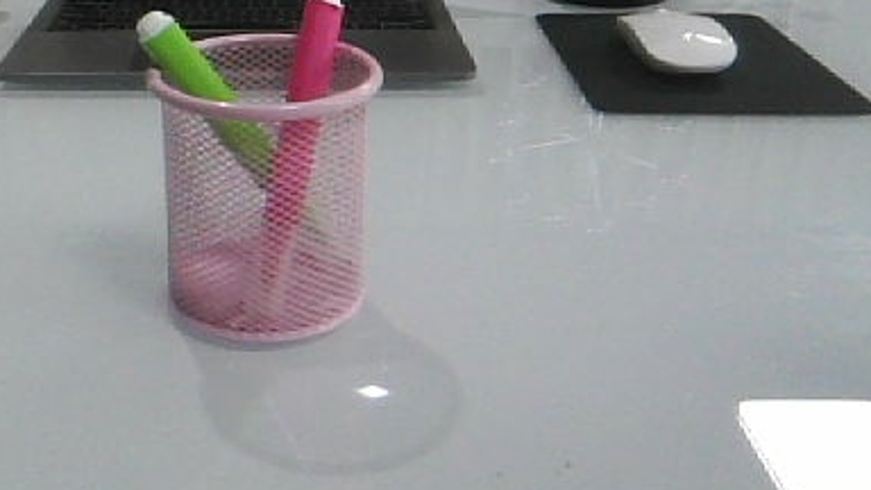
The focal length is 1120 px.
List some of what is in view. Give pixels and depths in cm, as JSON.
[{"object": "green highlighter pen", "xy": [155, 32], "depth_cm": 42.0}, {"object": "pink highlighter pen", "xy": [316, 57], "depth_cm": 44.4}, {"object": "pink mesh pen holder", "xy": [266, 205], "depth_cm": 40.7}, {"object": "white computer mouse", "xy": [672, 39], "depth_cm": 70.2}]
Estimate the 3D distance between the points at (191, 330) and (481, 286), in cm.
12.7
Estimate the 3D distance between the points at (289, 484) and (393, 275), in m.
0.15
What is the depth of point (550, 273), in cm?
48.4
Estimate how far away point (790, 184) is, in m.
0.57
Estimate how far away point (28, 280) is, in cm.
48.4
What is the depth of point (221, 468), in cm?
36.9
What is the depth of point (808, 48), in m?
0.79
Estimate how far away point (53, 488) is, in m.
0.36
